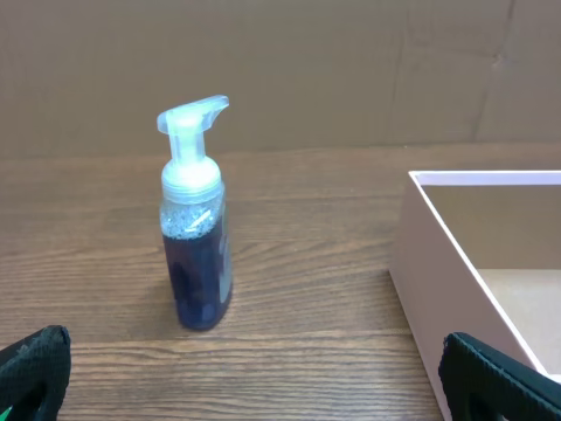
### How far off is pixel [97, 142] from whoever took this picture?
586 mm.

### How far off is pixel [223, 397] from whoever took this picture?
251 mm.

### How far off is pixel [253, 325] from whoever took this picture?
304 mm.

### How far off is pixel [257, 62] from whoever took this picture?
541 mm.

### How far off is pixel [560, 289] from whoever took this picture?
343 mm.

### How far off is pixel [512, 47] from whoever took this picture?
560 mm.

